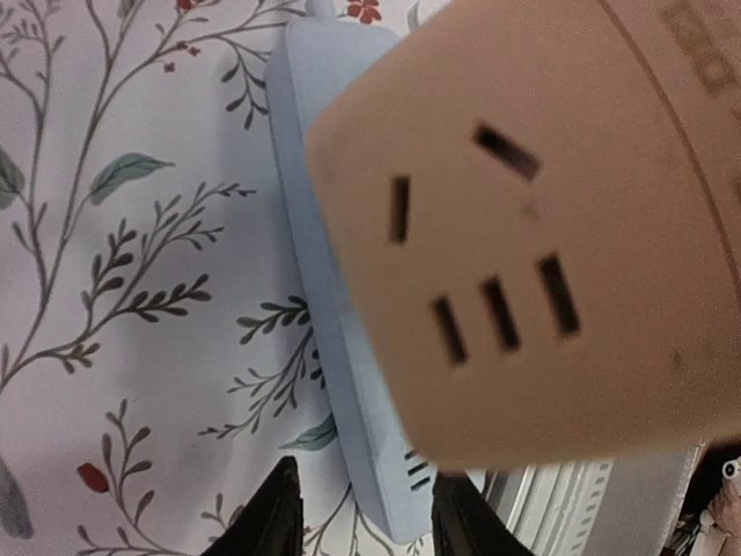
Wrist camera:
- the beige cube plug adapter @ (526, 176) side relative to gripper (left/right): Right.
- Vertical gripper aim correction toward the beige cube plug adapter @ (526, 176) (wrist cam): Up.
